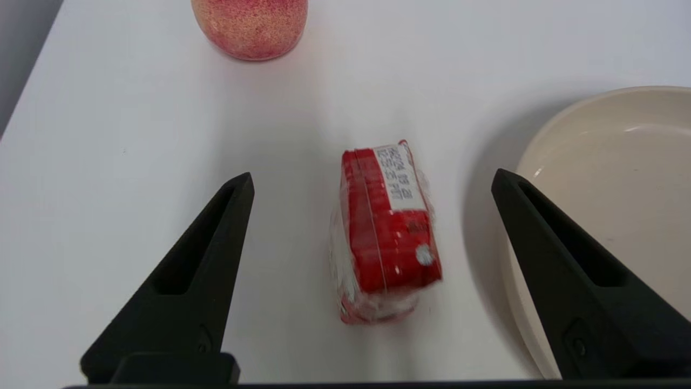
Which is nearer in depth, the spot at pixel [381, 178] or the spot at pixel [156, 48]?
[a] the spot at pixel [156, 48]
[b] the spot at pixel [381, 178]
[b]
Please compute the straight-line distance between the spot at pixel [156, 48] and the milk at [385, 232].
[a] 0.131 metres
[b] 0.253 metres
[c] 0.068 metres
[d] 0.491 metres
[b]
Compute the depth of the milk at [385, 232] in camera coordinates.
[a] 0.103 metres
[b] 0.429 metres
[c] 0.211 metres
[a]
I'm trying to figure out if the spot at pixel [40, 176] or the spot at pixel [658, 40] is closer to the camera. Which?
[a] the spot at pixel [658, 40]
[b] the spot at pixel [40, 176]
[b]
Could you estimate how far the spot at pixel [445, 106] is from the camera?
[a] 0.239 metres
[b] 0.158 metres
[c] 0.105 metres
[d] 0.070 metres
[a]
